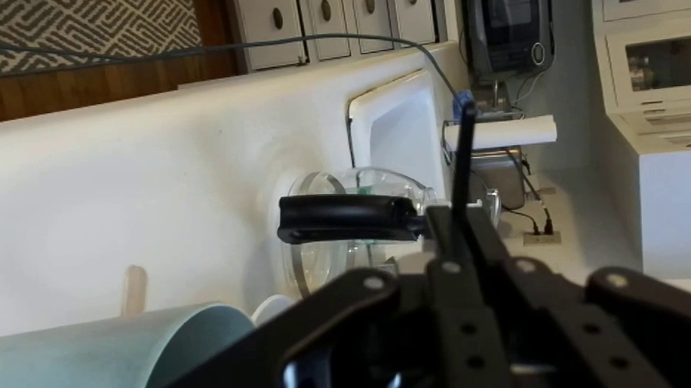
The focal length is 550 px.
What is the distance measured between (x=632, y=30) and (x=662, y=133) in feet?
2.23

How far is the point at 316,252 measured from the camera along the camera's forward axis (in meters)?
0.56

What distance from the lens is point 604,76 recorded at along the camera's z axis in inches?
78.08

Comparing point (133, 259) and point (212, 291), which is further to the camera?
point (212, 291)

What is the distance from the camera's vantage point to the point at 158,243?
1.178 feet

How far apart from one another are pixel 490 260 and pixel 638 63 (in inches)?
85.47

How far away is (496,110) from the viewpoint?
5.689ft

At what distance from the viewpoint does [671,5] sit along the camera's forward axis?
195.8 cm

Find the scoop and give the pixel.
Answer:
(463, 160)

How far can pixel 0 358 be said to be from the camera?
0.682 ft

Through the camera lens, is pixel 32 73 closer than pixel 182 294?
No

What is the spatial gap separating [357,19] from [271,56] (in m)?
0.38

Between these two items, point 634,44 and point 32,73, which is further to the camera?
point 634,44

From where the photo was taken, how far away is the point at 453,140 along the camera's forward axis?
1482 millimetres

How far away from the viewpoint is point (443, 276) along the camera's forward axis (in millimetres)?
123

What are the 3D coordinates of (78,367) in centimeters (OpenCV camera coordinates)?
(-8.6, 5.6, 18.3)

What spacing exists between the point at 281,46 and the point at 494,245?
2110 mm

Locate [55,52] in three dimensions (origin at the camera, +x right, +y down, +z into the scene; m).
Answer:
(-0.742, -0.364, 1.422)
